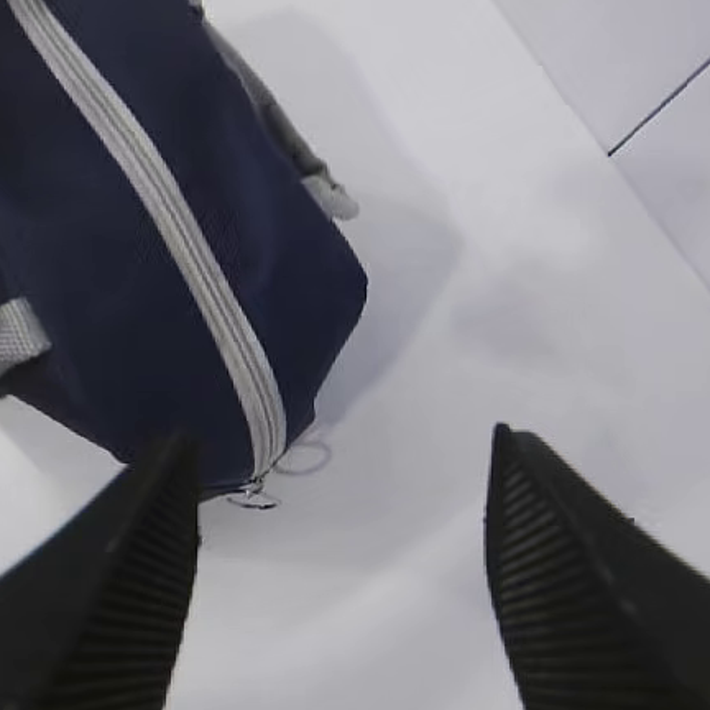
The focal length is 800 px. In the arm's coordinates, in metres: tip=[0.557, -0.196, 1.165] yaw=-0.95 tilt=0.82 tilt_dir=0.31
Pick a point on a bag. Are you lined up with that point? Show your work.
Bag: pixel (165, 283)
Going straight down, the gripper lands at: (127, 569)
Gap right in the image ≈ -0.013 m, ignoring height (the point only appears right of the landing spot because of the viewpoint)
Gap up in the image ≈ 0.085 m
Image right, in the arm's axes = (cos(yaw), sin(yaw)) = (cos(-0.95), sin(-0.95)) = (0.582, -0.813)
Image up, in the arm's axes = (-sin(yaw), cos(yaw)) = (0.813, 0.582)
Move = gap right * image right + gap up * image up = -0.013 * (0.582, -0.813) + 0.085 * (0.813, 0.582) = (0.062, 0.060) m
Goal = tip + move = (0.557, -0.196) + (0.062, 0.060) = (0.619, -0.136) m
Length of the move = sqrt(0.062^2 + 0.060^2) = 0.086 m
Lined up (within 0.02 m)? 0.086 >= 0.02, so no
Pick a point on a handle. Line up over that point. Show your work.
Handle: pixel (10, 337)
Going straight down, the gripper lands at: (127, 569)
Gap right in the image ≈ -0.059 m
Gap up in the image ≈ 0.064 m
Image right, in the arm's axes = (cos(yaw), sin(yaw)) = (cos(-0.95), sin(-0.95)) = (0.582, -0.813)
Image up, in the arm's axes = (-sin(yaw), cos(yaw)) = (0.813, 0.582)
Move = gap right * image right + gap up * image up = -0.059 * (0.582, -0.813) + 0.064 * (0.813, 0.582) = (0.018, 0.085) m
Goal = tip + move = (0.557, -0.196) + (0.018, 0.085) = (0.575, -0.111) m
Length of the move = sqrt(0.018^2 + 0.085^2) = 0.087 m
Already lined up (within 0.02 m)? 0.087 >= 0.02, so no
